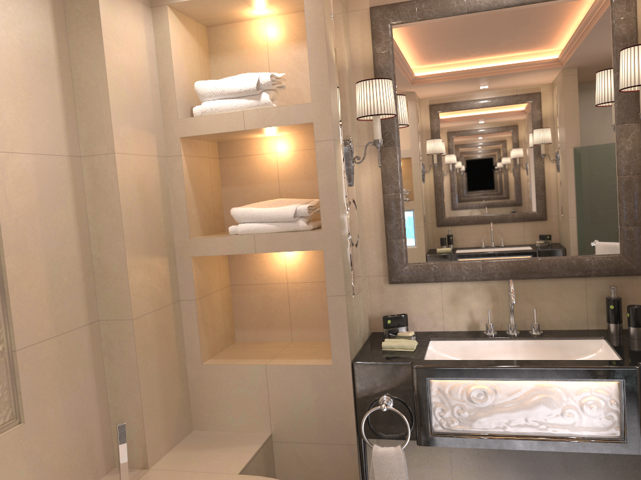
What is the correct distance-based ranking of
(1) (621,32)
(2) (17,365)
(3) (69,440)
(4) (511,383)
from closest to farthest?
(2) (17,365), (3) (69,440), (4) (511,383), (1) (621,32)

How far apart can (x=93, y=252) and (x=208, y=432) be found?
0.97m

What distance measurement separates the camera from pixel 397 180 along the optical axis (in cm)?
273

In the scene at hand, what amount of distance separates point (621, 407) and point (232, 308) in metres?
1.77

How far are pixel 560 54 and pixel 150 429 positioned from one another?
2339 millimetres

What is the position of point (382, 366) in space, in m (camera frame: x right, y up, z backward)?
(0.26, -0.52, -2.37)

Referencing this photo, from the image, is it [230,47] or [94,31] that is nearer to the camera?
[94,31]

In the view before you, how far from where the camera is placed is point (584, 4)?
8.09 ft

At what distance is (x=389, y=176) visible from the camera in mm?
2735

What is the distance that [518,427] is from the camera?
2224mm

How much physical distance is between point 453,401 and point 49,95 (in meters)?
1.91

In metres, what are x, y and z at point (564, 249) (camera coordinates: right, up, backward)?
(1.09, -0.04, -2.58)

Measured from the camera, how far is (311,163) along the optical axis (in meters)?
2.75

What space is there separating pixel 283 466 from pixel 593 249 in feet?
5.49

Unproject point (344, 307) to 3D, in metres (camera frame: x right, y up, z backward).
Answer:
(0.10, -0.28, -2.38)

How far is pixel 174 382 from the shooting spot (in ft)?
8.18

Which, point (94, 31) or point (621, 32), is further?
point (621, 32)

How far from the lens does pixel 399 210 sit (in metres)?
2.74

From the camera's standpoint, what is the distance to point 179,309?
257 cm

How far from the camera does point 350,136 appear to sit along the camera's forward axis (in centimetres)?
255

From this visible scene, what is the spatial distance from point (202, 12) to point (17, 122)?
104 centimetres

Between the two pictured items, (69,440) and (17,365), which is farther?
(69,440)

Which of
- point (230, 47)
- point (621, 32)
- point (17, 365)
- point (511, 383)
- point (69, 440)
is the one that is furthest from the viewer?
point (230, 47)
